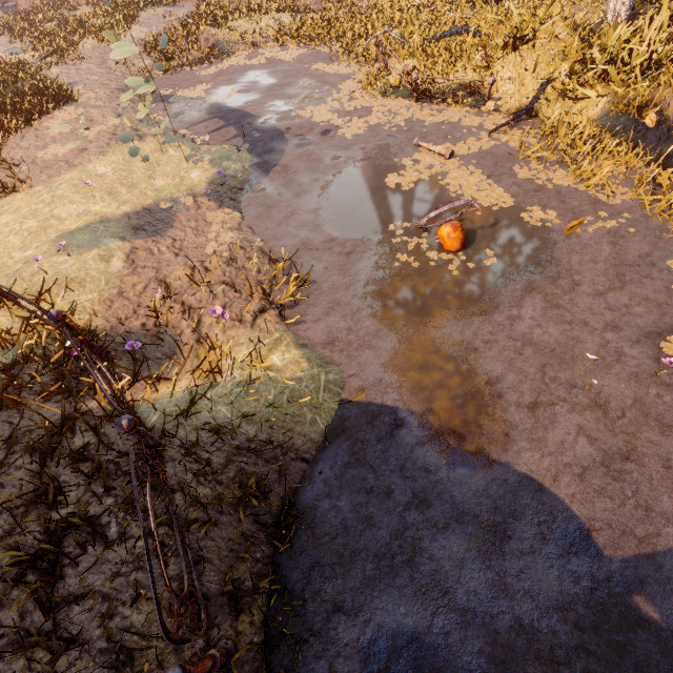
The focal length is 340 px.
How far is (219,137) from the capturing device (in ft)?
32.0

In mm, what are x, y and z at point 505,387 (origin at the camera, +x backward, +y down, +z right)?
(-4648, 705, 2331)

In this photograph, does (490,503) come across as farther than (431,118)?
No

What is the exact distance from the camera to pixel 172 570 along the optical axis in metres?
3.18

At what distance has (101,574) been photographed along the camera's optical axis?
3.02m

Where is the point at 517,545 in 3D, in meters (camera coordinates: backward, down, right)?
(-3.59, 2.23, 1.94)

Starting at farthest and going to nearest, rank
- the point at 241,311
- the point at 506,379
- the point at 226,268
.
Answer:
the point at 226,268 > the point at 241,311 > the point at 506,379

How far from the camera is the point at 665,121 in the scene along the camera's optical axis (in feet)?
24.0

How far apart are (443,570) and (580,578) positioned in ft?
4.45

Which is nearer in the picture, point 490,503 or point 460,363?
point 490,503

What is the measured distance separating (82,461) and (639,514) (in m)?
6.06

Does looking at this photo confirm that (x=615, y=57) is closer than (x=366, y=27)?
Yes

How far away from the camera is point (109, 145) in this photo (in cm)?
885

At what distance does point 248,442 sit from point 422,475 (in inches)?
83.5

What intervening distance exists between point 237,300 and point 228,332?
66 centimetres

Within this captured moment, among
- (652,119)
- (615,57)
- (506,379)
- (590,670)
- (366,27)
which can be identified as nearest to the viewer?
(590,670)

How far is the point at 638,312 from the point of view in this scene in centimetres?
523

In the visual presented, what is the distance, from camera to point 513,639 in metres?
3.16

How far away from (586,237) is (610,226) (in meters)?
0.62

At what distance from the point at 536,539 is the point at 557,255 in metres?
4.78

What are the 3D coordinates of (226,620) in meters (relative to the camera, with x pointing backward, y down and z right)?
(-3.16, 2.67, -1.03)

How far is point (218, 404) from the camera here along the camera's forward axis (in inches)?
164

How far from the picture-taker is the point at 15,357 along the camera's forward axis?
4.27 metres
